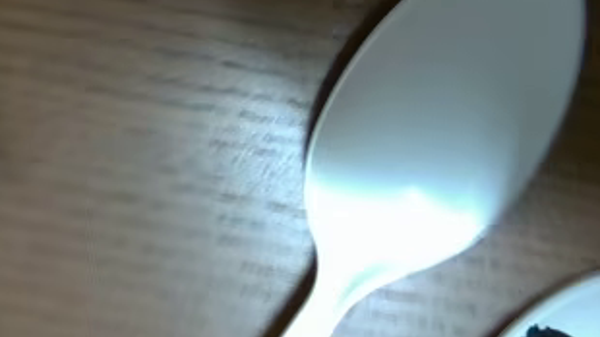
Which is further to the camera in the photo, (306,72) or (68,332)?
(68,332)

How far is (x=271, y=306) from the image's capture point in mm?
133

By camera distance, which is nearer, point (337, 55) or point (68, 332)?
point (337, 55)

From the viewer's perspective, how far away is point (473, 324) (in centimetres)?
13.5

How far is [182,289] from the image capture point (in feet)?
0.43

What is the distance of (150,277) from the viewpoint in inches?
5.10

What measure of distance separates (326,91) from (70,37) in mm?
45

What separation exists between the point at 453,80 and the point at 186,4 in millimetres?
46

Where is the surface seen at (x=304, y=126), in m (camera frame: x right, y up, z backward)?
(0.000, 0.007, -0.113)

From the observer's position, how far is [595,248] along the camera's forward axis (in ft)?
0.41

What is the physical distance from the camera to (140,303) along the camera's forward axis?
0.436ft

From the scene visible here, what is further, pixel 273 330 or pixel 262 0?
pixel 273 330

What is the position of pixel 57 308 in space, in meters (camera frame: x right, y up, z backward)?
(-0.054, -0.031, -0.134)

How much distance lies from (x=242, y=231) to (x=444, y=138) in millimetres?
41

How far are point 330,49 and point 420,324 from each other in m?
0.06

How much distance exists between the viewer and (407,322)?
0.14m

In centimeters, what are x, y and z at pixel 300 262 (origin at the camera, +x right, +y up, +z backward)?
(0.0, -1.9, -12.8)

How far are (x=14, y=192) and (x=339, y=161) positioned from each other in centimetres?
6.4

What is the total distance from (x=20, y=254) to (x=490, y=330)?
0.323 feet

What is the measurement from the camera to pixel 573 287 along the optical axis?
0.13 meters

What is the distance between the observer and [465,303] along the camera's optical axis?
0.13 meters
